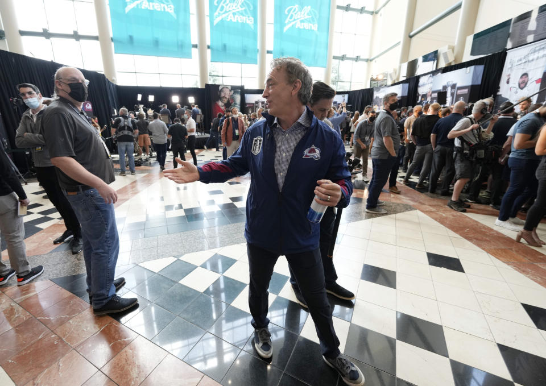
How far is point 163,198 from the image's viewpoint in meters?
4.41

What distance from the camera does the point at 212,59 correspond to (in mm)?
13367

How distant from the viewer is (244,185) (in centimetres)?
539

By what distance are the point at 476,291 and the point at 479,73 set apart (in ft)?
27.7

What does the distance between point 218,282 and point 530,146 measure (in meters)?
3.96

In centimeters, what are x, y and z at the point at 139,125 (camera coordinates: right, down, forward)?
(-436, -221, 769)

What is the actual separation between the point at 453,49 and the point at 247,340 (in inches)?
509

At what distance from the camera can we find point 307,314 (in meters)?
1.78

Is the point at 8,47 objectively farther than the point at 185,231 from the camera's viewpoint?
Yes

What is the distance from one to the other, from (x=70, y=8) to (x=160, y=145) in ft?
45.2

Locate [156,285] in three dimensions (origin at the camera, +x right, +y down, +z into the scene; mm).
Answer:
(-1028, 816, 2070)

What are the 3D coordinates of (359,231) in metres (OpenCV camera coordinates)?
(1.16, 0.51, 3.14)

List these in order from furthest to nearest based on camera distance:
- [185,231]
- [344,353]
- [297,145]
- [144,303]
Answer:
1. [185,231]
2. [144,303]
3. [344,353]
4. [297,145]

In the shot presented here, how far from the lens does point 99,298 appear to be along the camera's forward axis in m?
1.70

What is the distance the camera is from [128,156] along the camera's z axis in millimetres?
6051

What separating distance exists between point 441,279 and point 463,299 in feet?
0.86

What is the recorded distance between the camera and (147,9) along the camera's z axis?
39.3 feet

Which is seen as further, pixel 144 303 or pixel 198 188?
pixel 198 188

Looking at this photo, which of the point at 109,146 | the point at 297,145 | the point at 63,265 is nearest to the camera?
the point at 297,145

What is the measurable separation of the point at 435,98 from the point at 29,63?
13.9 metres

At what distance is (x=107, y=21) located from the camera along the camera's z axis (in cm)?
1287

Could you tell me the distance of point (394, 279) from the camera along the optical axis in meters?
2.19

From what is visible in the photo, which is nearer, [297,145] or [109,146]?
[297,145]
